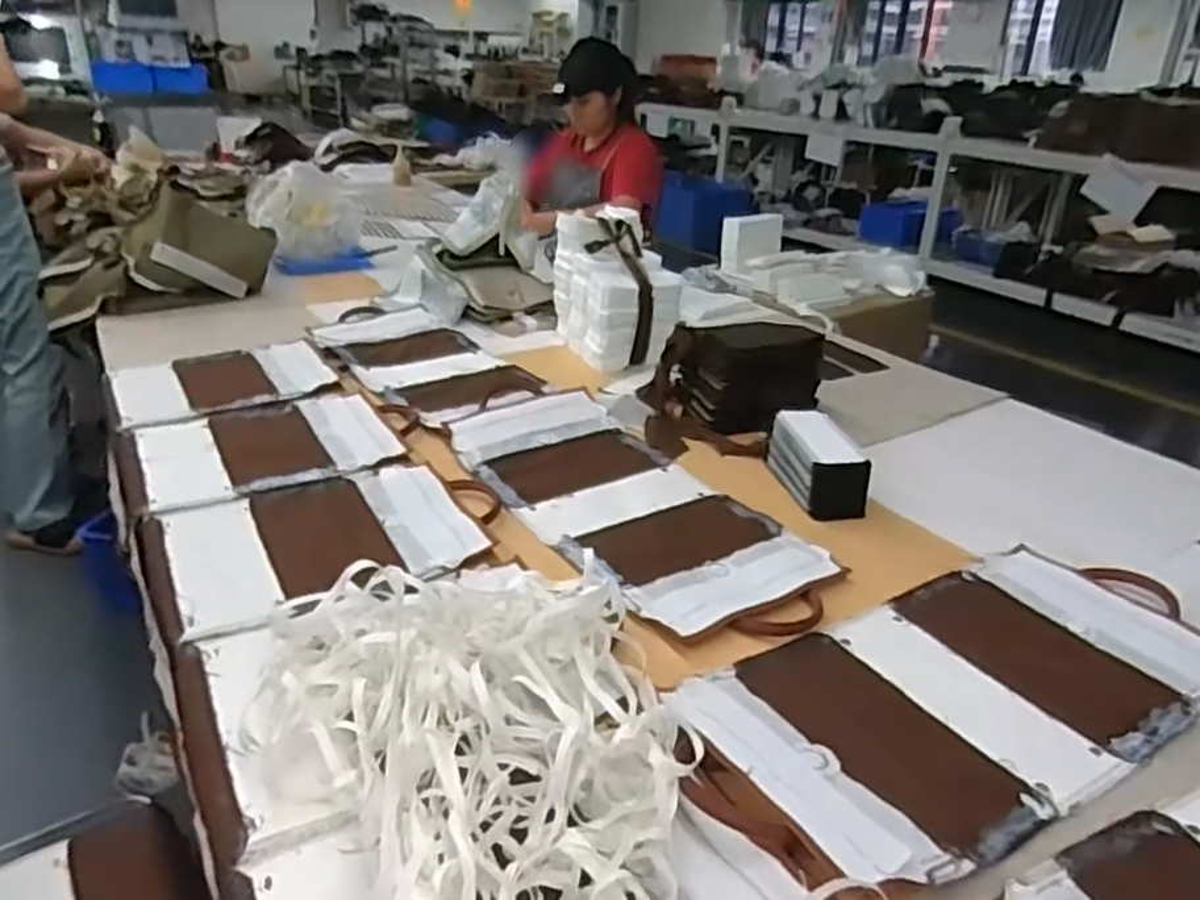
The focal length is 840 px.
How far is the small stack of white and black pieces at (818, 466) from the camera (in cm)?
106.1
